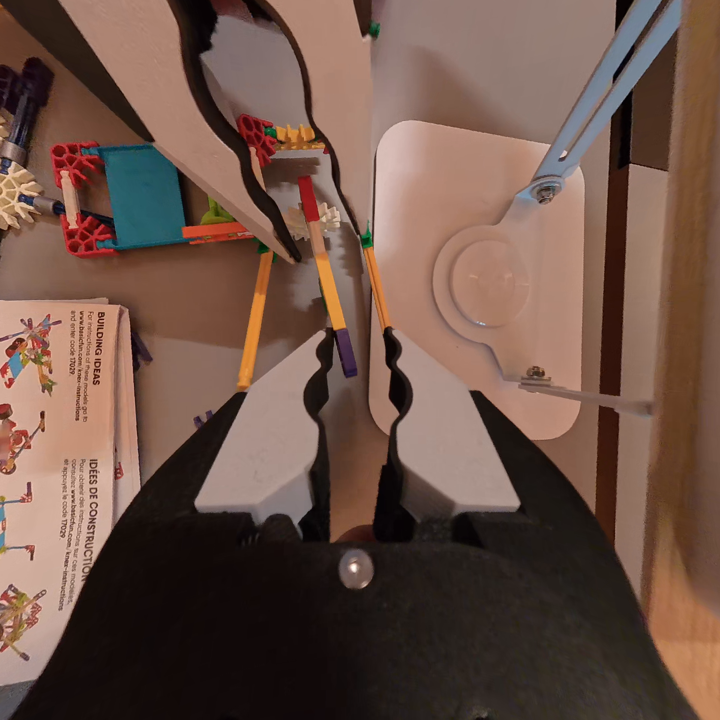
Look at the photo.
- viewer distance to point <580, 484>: 9.4 inches
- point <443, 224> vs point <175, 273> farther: Point <443, 224>
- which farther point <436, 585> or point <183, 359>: Point <183, 359>
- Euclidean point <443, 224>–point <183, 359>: 7.8 inches
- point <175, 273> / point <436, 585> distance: 8.3 inches
